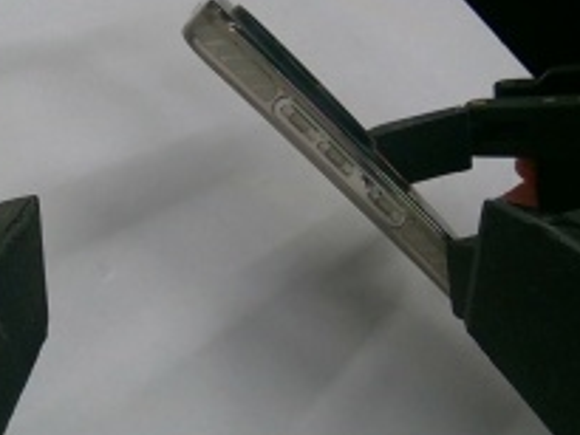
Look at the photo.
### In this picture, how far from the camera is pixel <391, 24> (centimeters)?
Roughly 41.4 cm from the viewpoint.

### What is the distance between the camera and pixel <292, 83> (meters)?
Close to 0.147 m.

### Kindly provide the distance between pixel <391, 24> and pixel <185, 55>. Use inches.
I'd say 6.9 in.

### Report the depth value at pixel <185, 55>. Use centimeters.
28.9 cm, roughly.

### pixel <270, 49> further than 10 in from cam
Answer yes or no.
no

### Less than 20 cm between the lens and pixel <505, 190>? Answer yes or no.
no

